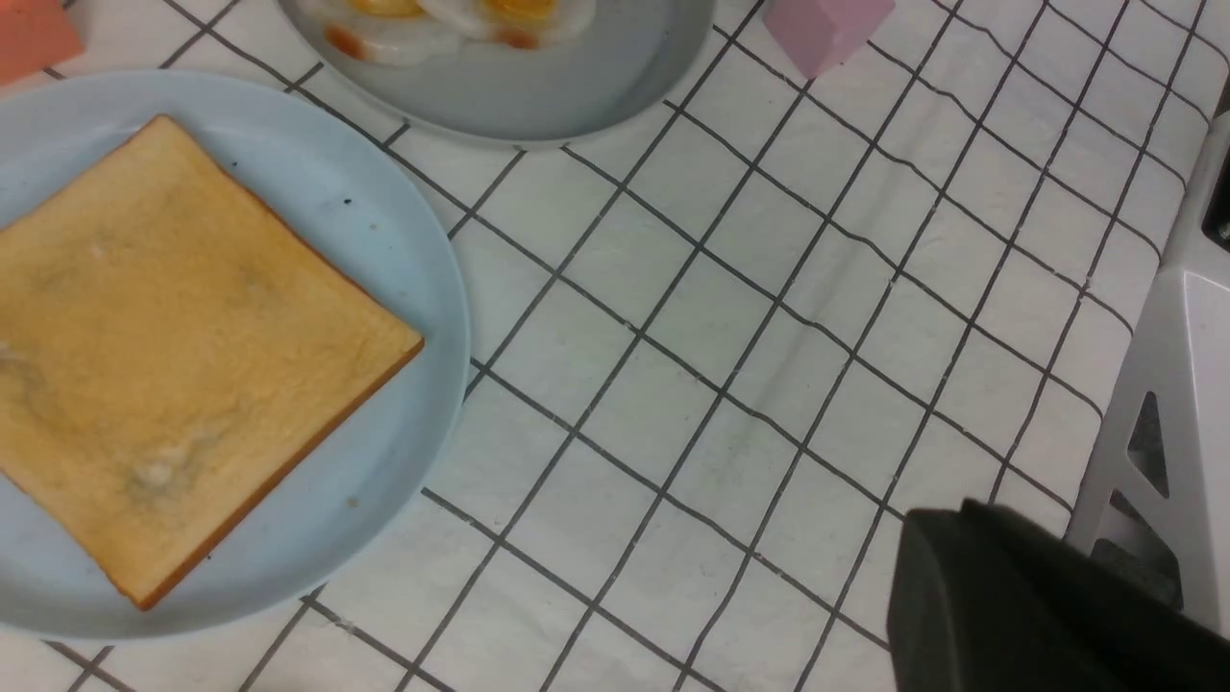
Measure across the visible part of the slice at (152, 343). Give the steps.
Physical size ≈ 11.6 cm
Edge pixels: (29, 214), (281, 478)
Apparent size = √((281 − 29)² + (478 − 214)²) = 365 px
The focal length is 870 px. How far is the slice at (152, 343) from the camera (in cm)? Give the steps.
Distance from the camera = focal length × physical size / apparent size = 870 × 11.6 / 365 = 27.6 cm
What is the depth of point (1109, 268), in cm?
41.2
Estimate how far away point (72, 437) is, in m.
0.26
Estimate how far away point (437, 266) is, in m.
0.31
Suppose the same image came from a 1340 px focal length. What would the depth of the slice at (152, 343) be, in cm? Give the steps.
Distance from the camera = focal length × physical size / apparent size = 1340 × 11.6 / 365 = 42.6 cm
